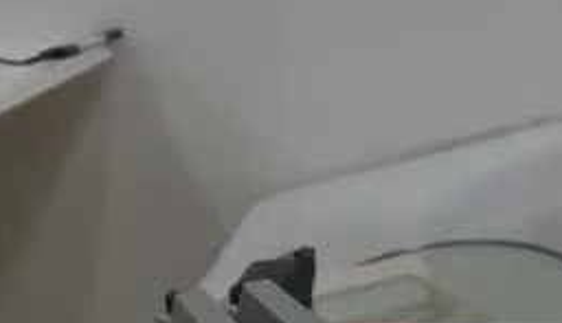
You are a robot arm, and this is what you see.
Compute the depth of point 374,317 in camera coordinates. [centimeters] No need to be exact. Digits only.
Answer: 44
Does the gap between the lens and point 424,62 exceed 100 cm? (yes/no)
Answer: no
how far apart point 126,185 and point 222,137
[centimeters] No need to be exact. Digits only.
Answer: 13
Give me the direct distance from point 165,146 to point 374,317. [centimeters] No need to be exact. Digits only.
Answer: 47
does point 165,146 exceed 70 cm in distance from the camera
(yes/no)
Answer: yes
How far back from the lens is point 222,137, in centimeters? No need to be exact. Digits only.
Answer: 83
